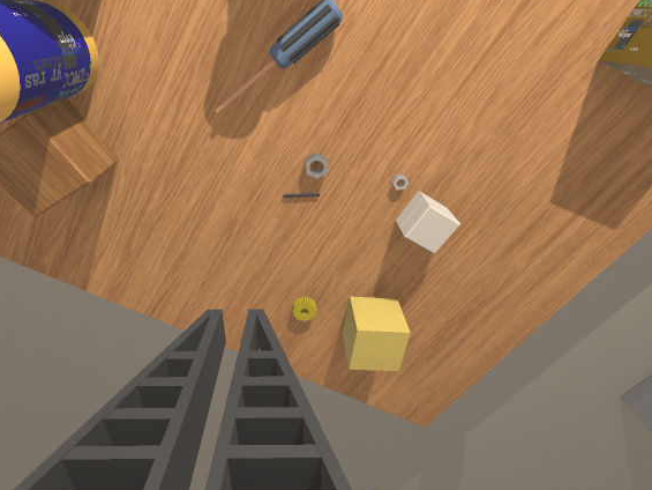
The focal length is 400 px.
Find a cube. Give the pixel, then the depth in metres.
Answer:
(45, 156), 0.284 metres

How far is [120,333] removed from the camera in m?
1.320

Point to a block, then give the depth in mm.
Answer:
[427,222], 367 mm

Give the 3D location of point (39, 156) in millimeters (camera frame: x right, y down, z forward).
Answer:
(-211, -65, 284)

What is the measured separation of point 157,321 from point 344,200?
1128 millimetres

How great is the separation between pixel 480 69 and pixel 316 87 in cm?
14.0

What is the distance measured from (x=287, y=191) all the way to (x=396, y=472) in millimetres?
1870

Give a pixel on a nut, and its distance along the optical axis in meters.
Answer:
[321,170], 0.365 meters

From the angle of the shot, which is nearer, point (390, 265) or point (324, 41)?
point (324, 41)

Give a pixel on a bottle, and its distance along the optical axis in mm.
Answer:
[8, 59], 206 mm

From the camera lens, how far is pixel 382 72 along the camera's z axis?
333mm

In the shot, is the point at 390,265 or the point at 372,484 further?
the point at 372,484

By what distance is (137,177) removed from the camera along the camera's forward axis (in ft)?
1.178

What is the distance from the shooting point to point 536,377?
1.603 meters

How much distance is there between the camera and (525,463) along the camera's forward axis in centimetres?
190.5

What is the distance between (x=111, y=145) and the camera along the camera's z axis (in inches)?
13.47

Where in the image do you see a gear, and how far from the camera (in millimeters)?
[304,309], 453 millimeters

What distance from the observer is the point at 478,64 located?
33.7cm

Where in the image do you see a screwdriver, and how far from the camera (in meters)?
[298,41], 0.297 meters

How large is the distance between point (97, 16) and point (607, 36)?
410mm

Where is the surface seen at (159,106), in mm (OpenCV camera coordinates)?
(-142, -118, 330)

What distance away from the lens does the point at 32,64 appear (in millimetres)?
225

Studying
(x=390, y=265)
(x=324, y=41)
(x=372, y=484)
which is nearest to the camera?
(x=324, y=41)
